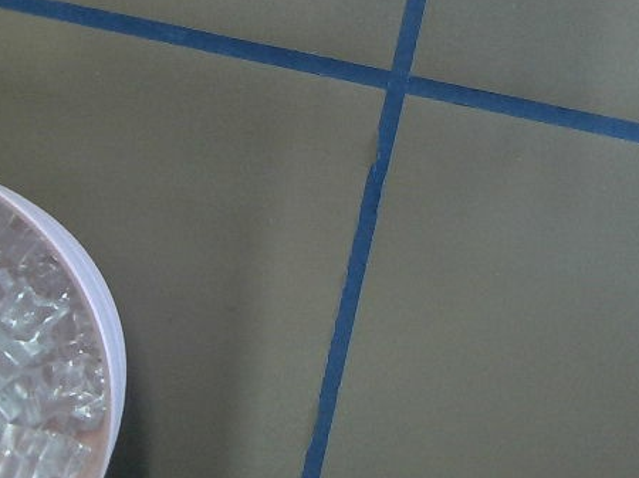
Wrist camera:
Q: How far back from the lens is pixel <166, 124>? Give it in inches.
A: It's roughly 13.9 in from the lens.
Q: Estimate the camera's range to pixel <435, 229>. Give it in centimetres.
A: The depth is 35.2 cm.
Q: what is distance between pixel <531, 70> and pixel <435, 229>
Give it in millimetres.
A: Just about 98 mm.
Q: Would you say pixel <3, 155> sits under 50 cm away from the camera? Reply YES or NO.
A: YES.
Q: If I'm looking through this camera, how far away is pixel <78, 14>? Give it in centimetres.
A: That's 34.9 cm.
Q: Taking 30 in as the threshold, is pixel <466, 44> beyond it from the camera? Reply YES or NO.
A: NO.
